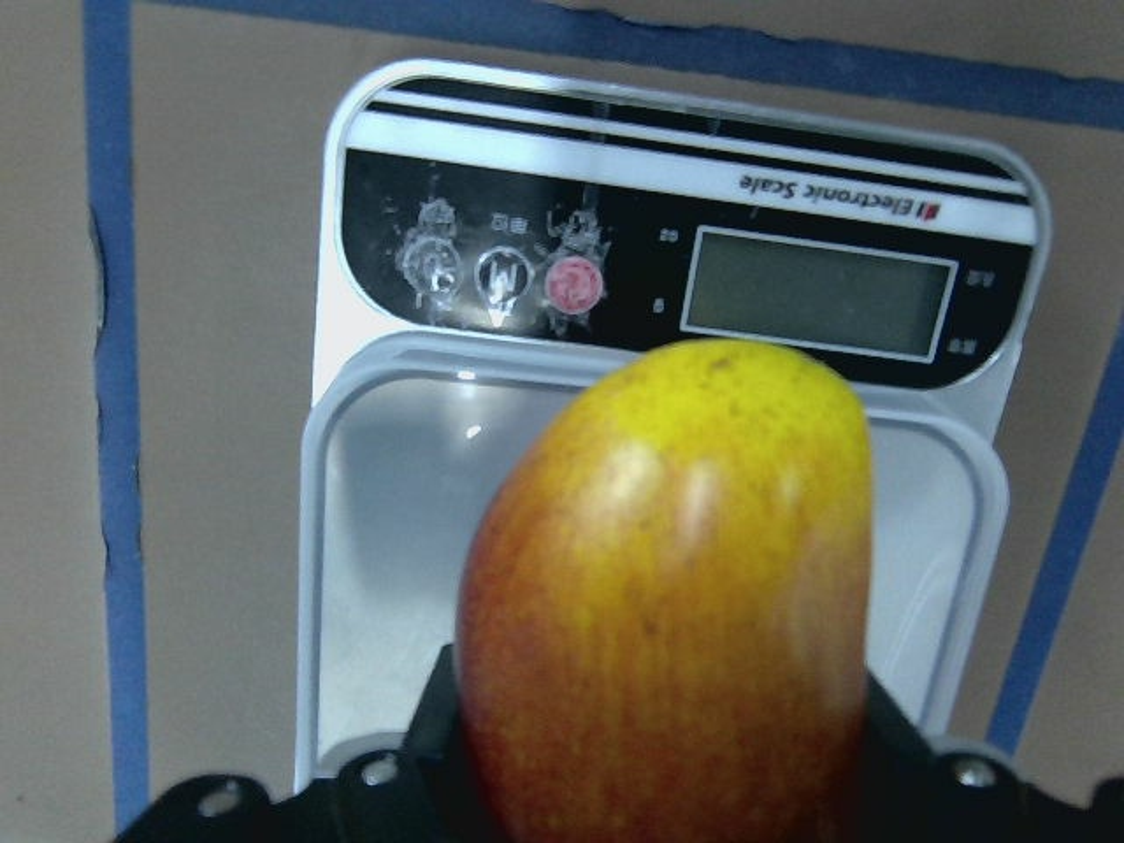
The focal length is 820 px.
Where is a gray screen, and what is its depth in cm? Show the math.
Position in the image: (815, 288)
Edge pixels: (691, 278), (943, 313)
Size in the image = sqrt((943 - 691)**2 + (313 - 278)**2) = 254 px
True size ~ 5.6 cm
Distance from the camera = focal length * true size / size in the image = 820 * 5.6 / 254 = 18.1 cm
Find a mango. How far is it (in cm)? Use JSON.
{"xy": [678, 580], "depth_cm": 11.1}
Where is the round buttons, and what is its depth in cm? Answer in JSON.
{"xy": [499, 278], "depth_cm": 17.2}
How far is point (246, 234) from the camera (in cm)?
18.4
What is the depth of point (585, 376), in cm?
16.7
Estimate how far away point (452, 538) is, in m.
0.174
